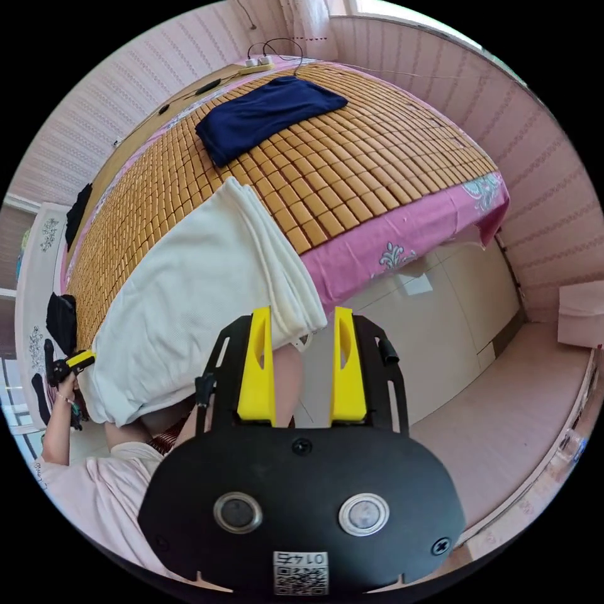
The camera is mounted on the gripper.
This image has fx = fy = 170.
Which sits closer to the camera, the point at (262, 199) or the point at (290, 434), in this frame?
Closer: the point at (290, 434)
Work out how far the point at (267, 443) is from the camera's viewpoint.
4.4 centimeters, roughly.
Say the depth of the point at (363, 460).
Close to 3.8 centimeters.
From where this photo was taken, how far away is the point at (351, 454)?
4.0 centimeters or so.
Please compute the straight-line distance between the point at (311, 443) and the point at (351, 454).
My estimate is 1.3 centimeters.
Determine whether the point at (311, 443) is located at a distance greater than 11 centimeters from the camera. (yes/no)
No
